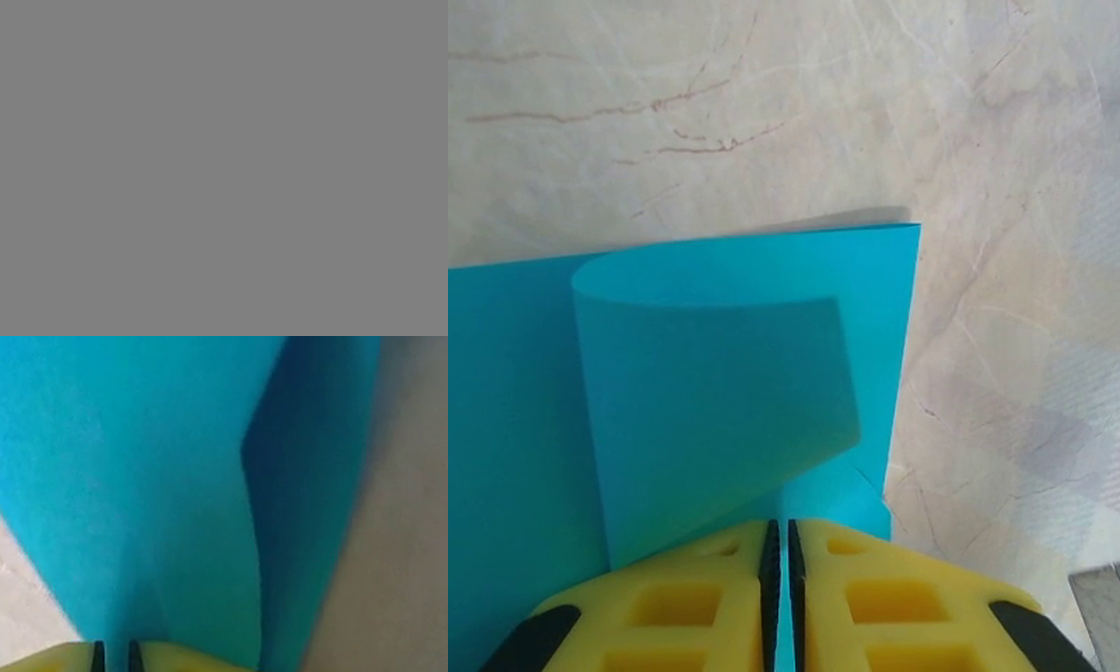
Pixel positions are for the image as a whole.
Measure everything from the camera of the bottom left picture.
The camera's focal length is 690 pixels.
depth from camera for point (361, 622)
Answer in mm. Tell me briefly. Relative to the camera, point (361, 622) sits at a depth of 77 millimeters.
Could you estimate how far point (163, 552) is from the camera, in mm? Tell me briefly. Point (163, 552) has a depth from the camera of 82 millimeters.
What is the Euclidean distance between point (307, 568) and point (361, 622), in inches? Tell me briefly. Going straight from point (307, 568) to point (361, 622) covers 0.3 inches.
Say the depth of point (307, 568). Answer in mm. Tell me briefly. The z-distance from the camera to point (307, 568) is 75 millimeters.
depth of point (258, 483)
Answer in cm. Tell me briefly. In this image, the depth of point (258, 483) is roughly 7.2 centimeters.
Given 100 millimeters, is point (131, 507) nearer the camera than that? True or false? true
